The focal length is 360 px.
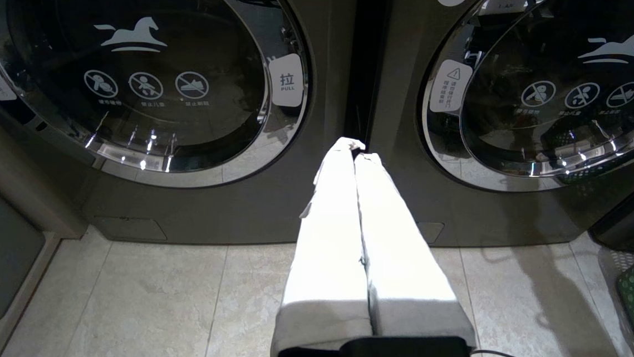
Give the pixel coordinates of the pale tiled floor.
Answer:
(131, 298)

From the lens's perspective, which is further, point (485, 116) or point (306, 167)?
point (306, 167)

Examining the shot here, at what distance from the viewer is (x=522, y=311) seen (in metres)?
0.949

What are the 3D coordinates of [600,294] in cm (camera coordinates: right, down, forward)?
(76.0, 31.2, 97.7)

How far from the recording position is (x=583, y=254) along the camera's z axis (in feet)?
3.443

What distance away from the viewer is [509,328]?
0.921m

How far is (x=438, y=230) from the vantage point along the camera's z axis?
96.8 centimetres

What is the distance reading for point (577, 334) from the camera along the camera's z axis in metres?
0.913

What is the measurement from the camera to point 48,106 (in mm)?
623

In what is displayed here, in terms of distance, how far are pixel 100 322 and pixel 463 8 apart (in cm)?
104.1

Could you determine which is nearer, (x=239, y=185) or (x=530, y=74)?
(x=530, y=74)

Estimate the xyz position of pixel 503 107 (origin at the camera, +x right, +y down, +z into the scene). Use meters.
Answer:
(0.326, -0.125, 0.641)

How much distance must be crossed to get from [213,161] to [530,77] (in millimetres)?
591

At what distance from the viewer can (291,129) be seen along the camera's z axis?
68.7cm

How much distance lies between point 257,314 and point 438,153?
0.597 meters

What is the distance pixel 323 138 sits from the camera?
725 mm

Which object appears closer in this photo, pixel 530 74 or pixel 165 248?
pixel 530 74

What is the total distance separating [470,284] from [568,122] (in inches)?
19.85
